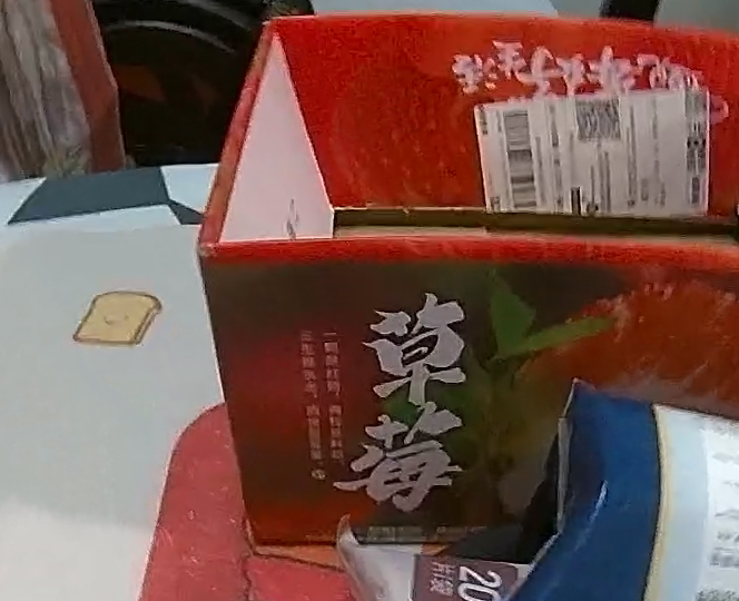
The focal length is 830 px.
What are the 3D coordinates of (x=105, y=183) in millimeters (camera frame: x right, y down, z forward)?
(-183, -87, 566)

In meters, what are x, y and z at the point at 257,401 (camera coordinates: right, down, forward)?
(-0.035, 0.032, 0.259)

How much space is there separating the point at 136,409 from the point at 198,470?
0.172 ft

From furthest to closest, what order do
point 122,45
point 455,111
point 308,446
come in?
1. point 122,45
2. point 455,111
3. point 308,446

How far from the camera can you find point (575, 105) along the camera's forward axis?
432 millimetres

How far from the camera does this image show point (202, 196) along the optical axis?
537 mm

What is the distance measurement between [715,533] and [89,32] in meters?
0.831

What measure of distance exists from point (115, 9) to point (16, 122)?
313mm

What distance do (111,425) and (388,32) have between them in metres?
0.237

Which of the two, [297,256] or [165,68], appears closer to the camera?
[297,256]

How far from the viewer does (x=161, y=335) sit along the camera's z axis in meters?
0.412

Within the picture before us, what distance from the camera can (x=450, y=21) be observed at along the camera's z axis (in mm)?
411

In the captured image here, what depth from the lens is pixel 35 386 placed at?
0.381 metres

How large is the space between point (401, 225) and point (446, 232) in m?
0.026

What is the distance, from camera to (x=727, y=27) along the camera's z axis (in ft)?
3.993

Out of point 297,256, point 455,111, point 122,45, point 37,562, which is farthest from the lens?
point 122,45

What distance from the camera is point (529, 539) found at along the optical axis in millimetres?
274

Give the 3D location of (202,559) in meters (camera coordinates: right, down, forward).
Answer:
(-0.063, 0.097, 0.299)

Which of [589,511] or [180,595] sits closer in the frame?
[589,511]

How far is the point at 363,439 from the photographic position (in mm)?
269

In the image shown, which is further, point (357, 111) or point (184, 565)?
point (357, 111)

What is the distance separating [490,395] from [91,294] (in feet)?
0.883

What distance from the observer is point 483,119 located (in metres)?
0.439
